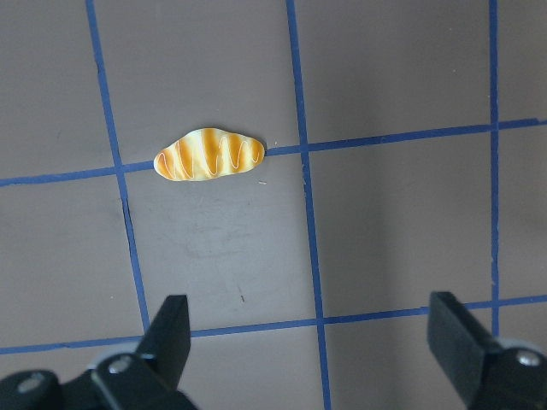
Range to the point at 196,338? Reply in plain English.
Somewhere near 558 millimeters.
how far is the point at 41,238 from the point at 96,172 in real life
Reply in plain English.
121 millimeters
Checking: how far is the point at 138,72 from my camera right now? Reply in plain English.
Looks like 491 millimeters.
